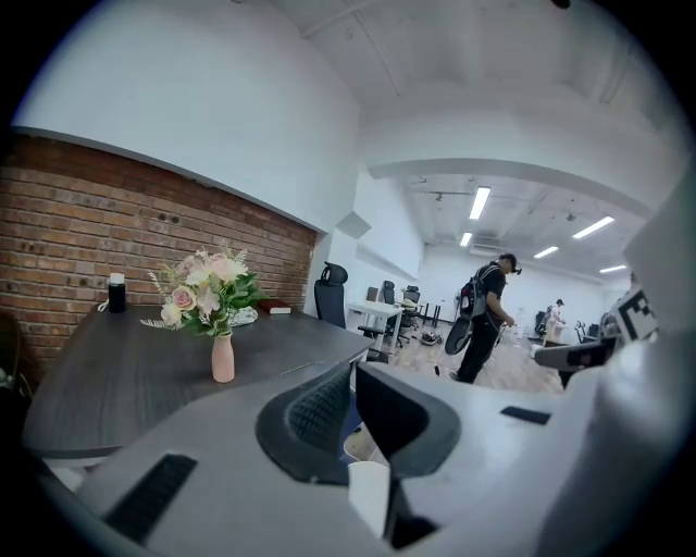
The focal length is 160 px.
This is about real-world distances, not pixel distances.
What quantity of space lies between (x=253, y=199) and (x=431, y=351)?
340.9 cm

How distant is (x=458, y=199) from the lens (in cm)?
309.8

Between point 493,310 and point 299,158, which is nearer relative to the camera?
point 299,158

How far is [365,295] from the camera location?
8.656 feet

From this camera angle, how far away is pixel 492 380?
1724 millimetres

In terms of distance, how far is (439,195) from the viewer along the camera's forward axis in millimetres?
2888

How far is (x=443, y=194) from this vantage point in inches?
115.72

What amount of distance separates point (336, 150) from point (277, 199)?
0.863 m

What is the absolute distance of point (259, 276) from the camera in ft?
3.587

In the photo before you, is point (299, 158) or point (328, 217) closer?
point (299, 158)

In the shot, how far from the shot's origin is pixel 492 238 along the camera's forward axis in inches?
171.51

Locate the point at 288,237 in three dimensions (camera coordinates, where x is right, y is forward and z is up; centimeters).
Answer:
(-50.8, 125.9, 35.1)

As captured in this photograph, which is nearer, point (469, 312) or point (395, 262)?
point (469, 312)

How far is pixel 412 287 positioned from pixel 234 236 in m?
4.851

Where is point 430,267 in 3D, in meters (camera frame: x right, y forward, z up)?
(2.841, 5.560, 0.497)

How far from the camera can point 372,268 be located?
2.697 metres

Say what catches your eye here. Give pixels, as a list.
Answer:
- plain white wall [196, 98]

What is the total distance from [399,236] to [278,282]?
9.039 feet
